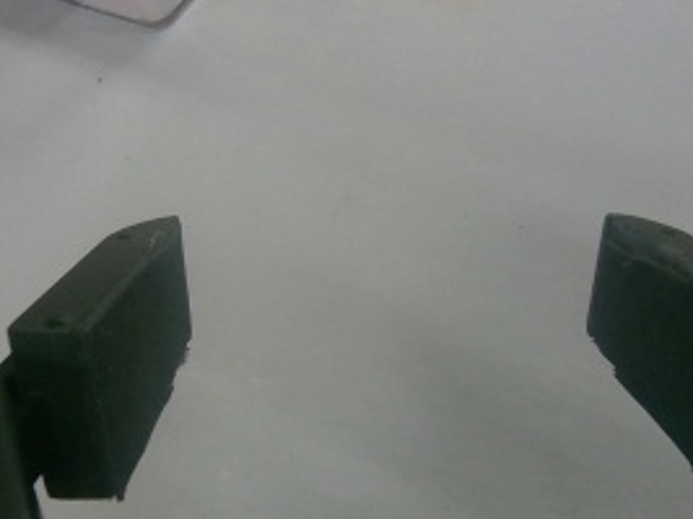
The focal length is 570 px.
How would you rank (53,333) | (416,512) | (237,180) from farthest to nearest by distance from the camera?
(237,180)
(416,512)
(53,333)

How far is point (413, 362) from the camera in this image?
0.466 feet

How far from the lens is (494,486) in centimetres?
12.7

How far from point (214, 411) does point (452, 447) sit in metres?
0.058

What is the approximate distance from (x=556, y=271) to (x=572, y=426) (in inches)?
1.60

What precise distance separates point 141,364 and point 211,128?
0.386ft

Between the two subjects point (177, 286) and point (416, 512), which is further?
point (416, 512)

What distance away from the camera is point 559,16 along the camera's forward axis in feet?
0.638

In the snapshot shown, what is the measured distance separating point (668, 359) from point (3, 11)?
10.01 inches

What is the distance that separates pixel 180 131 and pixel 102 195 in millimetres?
32

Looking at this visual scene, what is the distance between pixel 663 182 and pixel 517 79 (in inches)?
2.18

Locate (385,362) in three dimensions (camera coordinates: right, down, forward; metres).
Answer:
(0.010, 0.026, 0.143)

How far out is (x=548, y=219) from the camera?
158 millimetres

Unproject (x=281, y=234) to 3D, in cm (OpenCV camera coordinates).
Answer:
(-1.9, -0.7, 16.2)

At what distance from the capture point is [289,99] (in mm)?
186

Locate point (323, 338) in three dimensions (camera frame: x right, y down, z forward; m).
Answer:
(-0.006, 0.020, 0.147)

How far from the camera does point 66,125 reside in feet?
0.619

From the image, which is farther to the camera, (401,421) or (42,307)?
(401,421)

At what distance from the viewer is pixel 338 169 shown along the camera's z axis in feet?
0.562

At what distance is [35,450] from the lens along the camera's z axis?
7.0 centimetres

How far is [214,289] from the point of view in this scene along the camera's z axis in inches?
6.13

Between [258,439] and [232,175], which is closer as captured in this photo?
[258,439]

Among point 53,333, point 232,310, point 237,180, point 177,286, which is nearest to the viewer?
point 53,333
